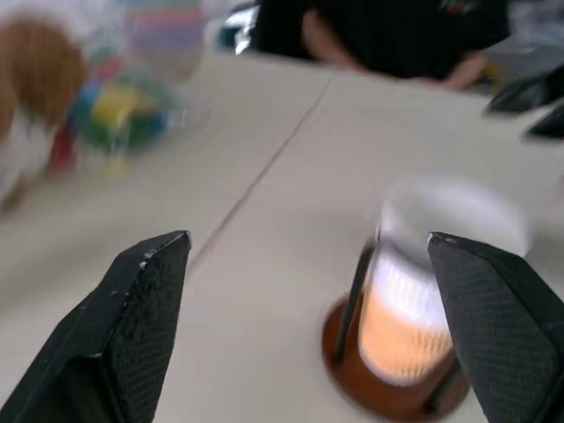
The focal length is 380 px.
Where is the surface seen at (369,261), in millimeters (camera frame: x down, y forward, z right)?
(27, 202, 47)

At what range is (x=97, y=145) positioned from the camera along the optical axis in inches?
15.18

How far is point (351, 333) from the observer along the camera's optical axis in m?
0.26

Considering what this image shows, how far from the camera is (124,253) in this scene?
0.08 m

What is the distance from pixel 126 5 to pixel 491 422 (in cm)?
58.7

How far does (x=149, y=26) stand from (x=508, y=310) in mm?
558

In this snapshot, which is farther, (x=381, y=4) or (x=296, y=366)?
(x=381, y=4)

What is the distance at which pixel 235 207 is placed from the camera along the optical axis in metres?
0.37

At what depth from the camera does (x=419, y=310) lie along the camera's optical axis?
19.1 centimetres

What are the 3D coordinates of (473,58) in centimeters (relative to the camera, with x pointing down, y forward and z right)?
(-39.5, 98.7, 49.5)

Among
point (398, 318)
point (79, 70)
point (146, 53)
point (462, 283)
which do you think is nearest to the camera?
point (462, 283)

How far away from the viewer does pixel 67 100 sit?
31.8 cm

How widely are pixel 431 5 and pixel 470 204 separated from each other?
88.6 cm

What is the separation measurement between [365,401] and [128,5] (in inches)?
21.34

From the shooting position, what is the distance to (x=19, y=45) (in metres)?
0.28

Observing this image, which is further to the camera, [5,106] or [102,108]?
[102,108]

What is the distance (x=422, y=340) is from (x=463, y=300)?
135 millimetres

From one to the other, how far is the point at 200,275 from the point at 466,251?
240 millimetres

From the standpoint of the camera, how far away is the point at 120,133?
1.300 ft

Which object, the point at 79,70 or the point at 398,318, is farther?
the point at 79,70

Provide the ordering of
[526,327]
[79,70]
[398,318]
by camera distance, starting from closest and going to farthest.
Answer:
[526,327] → [398,318] → [79,70]

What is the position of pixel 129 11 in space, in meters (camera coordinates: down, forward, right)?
(-0.269, 0.502, -0.205)

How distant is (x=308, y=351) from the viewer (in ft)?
0.83
